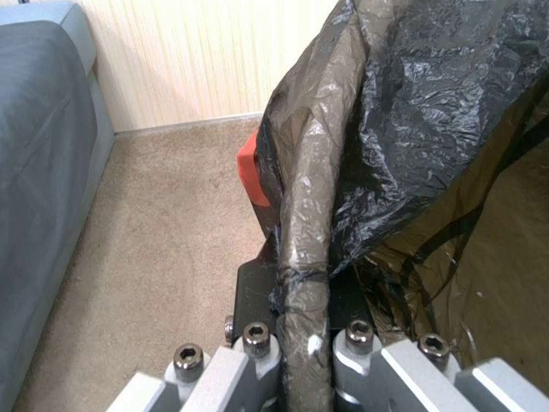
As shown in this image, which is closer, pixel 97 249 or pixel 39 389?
pixel 39 389

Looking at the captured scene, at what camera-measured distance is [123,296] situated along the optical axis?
687 mm

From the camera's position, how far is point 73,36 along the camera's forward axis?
0.763 m

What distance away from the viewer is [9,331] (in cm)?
49.1

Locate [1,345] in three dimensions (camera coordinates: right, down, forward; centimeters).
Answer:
(-38.2, 14.6, 47.4)

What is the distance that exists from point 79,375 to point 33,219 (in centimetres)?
21.6

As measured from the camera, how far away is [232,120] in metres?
1.012

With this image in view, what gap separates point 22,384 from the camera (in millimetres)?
599

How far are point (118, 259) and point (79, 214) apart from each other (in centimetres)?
11.2

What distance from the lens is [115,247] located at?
2.506 ft

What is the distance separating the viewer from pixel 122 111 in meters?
0.978

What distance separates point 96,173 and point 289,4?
566mm

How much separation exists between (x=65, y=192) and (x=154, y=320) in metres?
0.247

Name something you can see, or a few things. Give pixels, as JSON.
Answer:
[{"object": "crinkled black bag", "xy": [423, 104]}]

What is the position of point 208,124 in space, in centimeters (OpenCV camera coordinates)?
(-18.7, -17.4, 101.2)

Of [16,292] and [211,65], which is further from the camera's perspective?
[211,65]

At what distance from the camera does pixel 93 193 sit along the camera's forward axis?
0.854 metres

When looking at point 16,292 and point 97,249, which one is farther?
point 97,249
